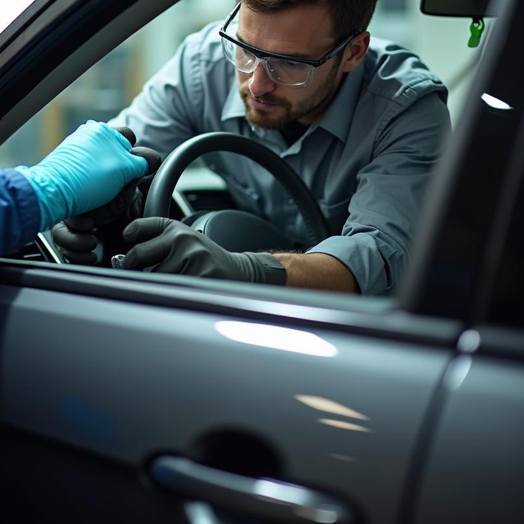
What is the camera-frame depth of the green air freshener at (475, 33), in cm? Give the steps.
Edge pixels: (478, 19), (474, 48)
Real span across the line of sight ≈ 8.3 cm
Span in pixels = √((478 − 474)² + (48 − 19)²) = 29 px
Focal length ≈ 760 px
Distance = focal length × real span / span in pixels = 760 × 8.3 / 29 = 217.5 cm
